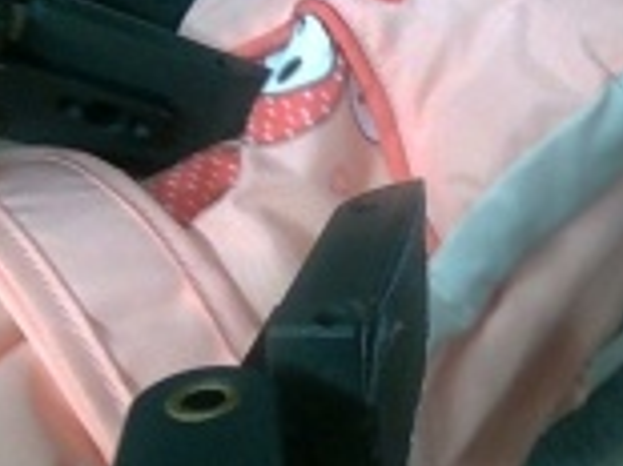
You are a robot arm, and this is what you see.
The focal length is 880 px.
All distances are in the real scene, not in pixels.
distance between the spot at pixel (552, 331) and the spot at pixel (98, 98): 3.1in
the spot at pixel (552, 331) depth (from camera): 5.6in
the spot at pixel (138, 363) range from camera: 4.5in
